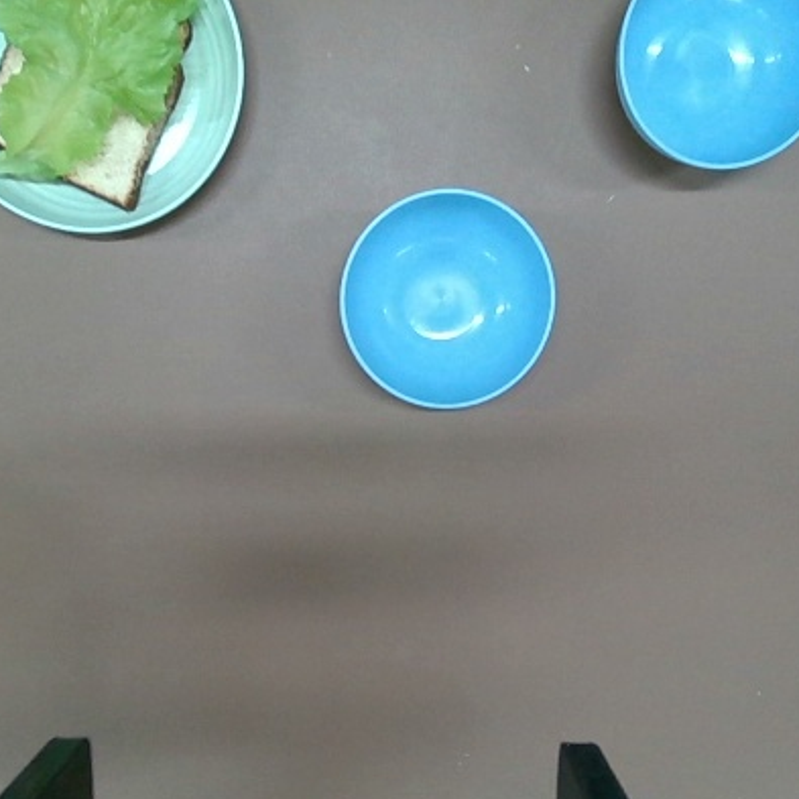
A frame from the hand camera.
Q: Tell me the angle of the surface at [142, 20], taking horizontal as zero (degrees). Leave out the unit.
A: 10
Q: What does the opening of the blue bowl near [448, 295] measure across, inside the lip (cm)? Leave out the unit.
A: 12
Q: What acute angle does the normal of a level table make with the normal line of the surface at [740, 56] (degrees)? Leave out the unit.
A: 15
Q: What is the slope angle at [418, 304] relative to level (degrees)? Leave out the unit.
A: 4
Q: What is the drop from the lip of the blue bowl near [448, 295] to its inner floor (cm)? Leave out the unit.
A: 4
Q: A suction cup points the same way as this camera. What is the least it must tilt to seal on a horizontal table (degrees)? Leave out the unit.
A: 9
